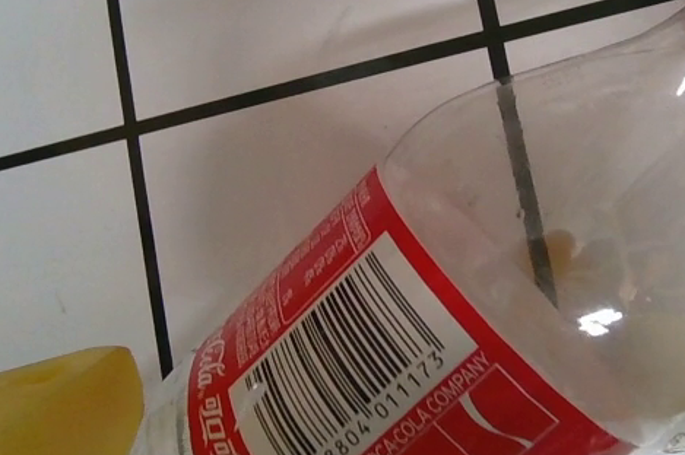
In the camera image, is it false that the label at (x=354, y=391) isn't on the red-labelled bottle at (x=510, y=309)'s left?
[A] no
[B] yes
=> B
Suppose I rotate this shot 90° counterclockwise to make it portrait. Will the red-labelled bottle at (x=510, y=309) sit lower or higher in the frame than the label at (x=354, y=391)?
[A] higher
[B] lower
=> A
